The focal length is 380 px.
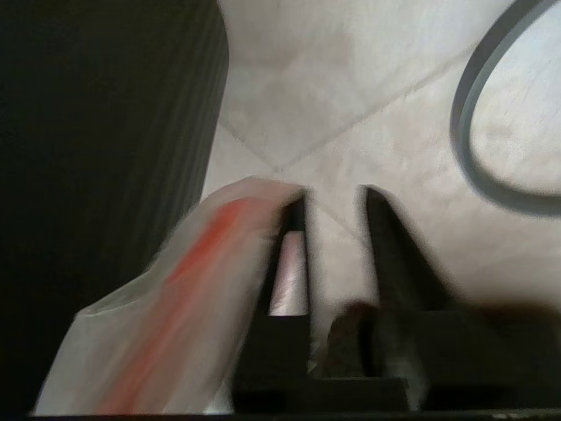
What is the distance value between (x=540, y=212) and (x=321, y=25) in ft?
0.960

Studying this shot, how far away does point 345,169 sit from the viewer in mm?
366

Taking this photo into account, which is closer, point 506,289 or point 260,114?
point 260,114

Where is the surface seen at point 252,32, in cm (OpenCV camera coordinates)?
(-2.0, -13.0, 27.6)

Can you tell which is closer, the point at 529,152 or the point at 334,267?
the point at 529,152

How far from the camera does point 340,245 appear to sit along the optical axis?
1.490 ft

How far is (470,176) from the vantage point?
1.129 feet

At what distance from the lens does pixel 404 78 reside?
288 millimetres

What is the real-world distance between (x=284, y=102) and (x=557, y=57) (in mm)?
210

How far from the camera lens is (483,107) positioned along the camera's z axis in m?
0.297

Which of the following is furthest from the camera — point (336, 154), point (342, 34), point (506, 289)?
point (506, 289)

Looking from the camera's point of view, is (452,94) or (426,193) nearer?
(452,94)

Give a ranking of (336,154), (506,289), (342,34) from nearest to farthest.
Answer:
(342,34), (336,154), (506,289)

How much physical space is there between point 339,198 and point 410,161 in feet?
0.276

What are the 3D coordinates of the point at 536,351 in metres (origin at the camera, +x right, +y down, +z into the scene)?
(0.334, 0.185, 0.461)

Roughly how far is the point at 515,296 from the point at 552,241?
0.408 feet

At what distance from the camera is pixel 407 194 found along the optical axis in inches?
15.08

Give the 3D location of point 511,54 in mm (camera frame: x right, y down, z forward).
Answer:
(169, -114, 261)

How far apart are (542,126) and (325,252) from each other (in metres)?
0.266

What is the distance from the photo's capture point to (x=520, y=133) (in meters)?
0.310

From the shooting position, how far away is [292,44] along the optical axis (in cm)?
28.0

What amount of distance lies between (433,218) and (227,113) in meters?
0.247

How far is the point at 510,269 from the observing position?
457 millimetres
